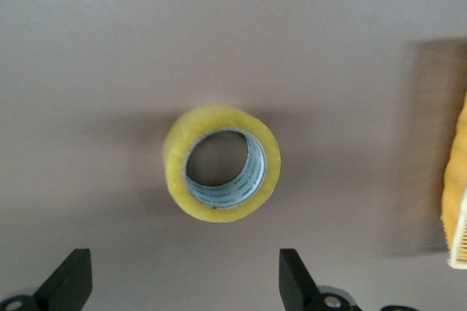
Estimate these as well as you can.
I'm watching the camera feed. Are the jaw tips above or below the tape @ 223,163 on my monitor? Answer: below
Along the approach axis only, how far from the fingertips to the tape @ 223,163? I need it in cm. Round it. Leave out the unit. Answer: 18
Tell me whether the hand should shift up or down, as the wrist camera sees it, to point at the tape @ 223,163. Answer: up
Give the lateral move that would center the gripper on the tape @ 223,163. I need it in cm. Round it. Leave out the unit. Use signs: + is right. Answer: +3
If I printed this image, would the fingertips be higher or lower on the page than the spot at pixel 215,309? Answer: higher
